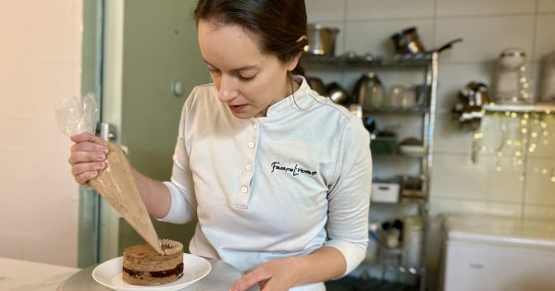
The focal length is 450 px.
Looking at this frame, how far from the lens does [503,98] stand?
2.20 m

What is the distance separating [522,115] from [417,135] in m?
0.52

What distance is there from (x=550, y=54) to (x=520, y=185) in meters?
0.66

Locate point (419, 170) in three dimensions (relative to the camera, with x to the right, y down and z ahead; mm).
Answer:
(772, 136, 2473)

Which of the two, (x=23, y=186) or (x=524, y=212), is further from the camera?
(x=524, y=212)

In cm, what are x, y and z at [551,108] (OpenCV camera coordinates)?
(129, -17, 214)

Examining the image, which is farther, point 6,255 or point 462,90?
point 462,90

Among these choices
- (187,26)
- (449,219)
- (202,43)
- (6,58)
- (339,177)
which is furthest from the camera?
(449,219)

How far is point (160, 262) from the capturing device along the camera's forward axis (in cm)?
68

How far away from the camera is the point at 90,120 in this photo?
31.4 inches

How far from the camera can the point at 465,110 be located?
2217mm

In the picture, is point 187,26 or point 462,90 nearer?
point 187,26

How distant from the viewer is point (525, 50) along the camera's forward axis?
2.28 meters

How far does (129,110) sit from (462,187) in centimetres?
175

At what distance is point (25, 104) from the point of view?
4.46 feet

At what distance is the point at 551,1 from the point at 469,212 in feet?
3.69

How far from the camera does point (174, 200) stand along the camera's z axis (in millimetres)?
954

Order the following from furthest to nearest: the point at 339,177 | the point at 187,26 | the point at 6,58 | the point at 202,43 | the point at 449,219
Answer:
the point at 449,219 > the point at 187,26 > the point at 6,58 > the point at 339,177 > the point at 202,43

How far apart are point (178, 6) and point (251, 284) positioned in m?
1.40

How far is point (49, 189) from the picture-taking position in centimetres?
143

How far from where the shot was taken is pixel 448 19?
2383 millimetres

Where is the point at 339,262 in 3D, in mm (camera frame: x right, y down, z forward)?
(114, 219, 846)

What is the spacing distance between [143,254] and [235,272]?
146 mm
